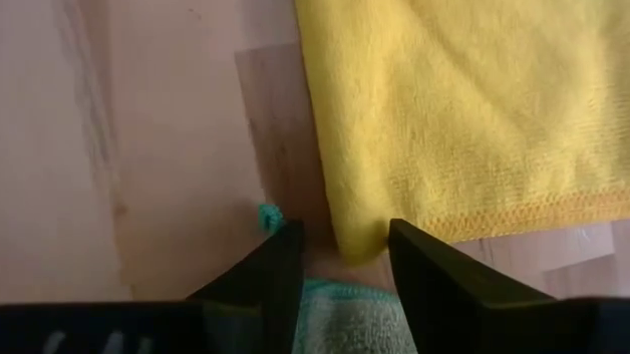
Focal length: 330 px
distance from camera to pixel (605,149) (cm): 12.5
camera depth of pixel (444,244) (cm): 8.4
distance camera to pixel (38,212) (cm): 10.2
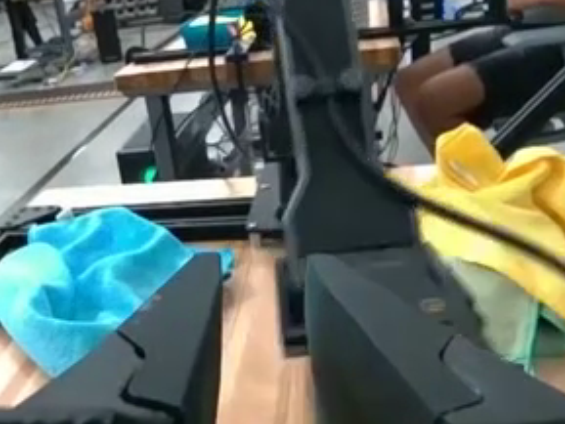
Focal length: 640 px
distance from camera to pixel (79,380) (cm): 6.2
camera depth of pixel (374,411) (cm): 7.6
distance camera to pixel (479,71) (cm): 160.9
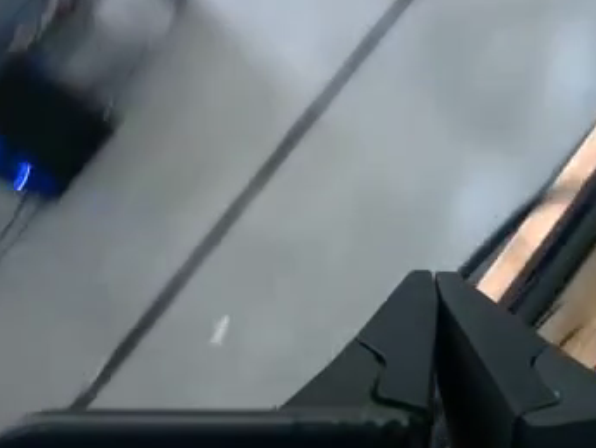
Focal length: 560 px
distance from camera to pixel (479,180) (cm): 132.6
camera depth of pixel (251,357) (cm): 154.2
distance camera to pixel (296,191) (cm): 170.5
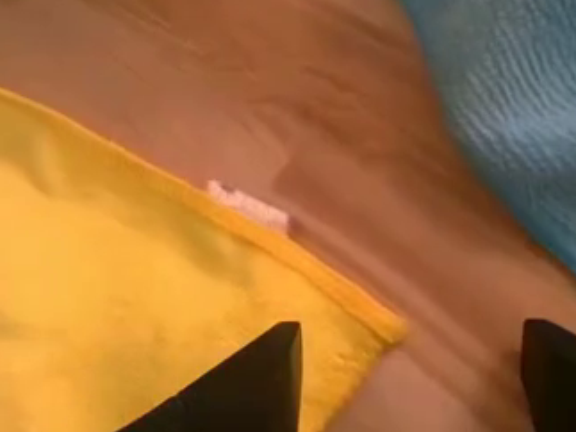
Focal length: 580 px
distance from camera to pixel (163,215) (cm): 14.9
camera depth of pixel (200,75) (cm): 16.2
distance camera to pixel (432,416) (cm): 10.9
